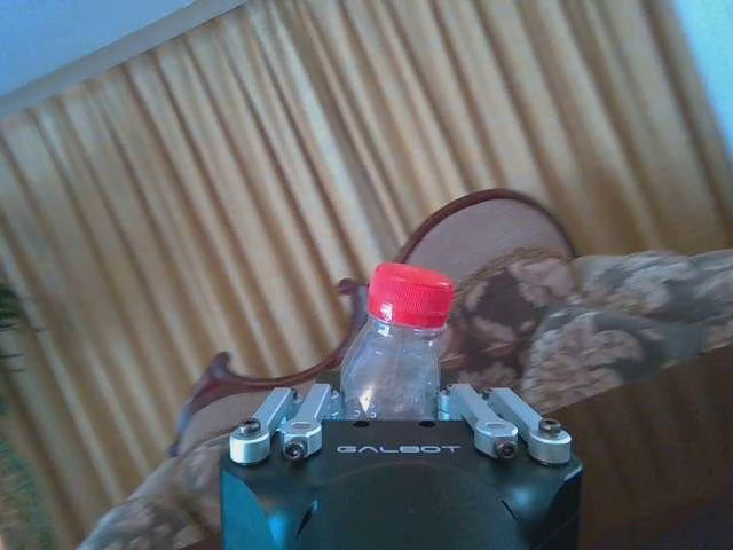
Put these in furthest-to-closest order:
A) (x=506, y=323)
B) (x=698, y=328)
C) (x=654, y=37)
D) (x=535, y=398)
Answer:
(x=654, y=37)
(x=506, y=323)
(x=535, y=398)
(x=698, y=328)

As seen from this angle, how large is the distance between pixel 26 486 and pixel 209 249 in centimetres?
120.1

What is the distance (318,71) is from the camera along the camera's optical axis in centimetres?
209.9

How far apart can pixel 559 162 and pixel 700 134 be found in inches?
24.60

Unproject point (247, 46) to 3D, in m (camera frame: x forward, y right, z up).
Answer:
(2.102, -0.537, 1.095)

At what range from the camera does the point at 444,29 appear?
207.7 cm

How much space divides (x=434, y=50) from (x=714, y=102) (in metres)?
1.132

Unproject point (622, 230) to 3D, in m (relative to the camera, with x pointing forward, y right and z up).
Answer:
(2.079, 1.215, 0.221)

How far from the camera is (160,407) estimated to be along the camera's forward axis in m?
2.300

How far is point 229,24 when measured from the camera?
82.93 inches

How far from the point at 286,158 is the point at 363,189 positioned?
39.3cm

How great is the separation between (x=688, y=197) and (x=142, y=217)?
2.602 metres

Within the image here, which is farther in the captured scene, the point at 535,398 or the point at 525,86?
the point at 525,86

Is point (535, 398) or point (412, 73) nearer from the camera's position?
point (535, 398)

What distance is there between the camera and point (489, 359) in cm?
131.5

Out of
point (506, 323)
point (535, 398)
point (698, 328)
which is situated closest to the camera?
point (698, 328)

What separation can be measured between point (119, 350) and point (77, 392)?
12.59 inches

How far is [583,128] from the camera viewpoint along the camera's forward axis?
206.8cm

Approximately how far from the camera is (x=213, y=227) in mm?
2194

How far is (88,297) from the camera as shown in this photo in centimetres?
225.4

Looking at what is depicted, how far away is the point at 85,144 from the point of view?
7.197 feet

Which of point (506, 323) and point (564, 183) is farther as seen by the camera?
point (564, 183)

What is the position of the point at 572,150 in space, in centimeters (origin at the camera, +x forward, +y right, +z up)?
(208.1, 98.0, 59.5)
